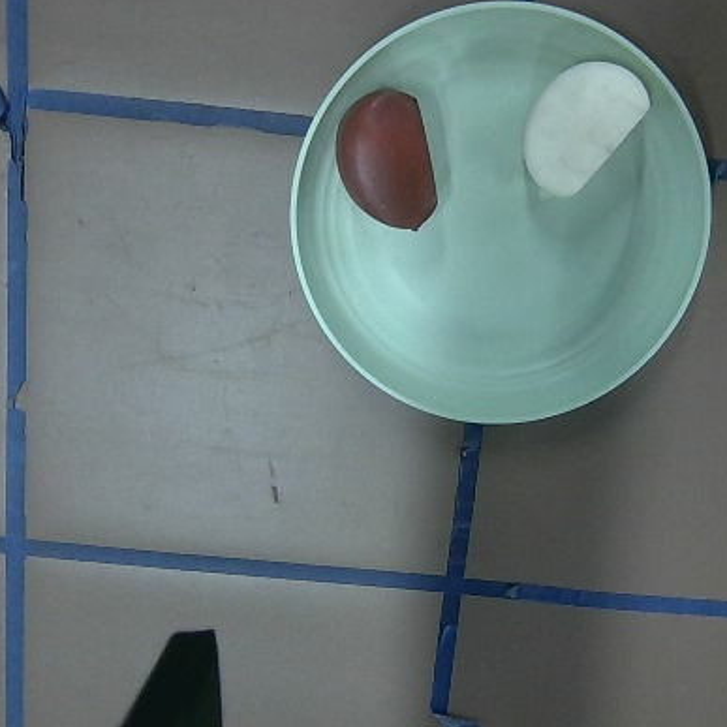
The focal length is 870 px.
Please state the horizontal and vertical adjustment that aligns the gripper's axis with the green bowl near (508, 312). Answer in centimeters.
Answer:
3.5 cm to the right / 3.8 cm up
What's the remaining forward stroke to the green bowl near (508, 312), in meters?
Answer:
about 0.292 m
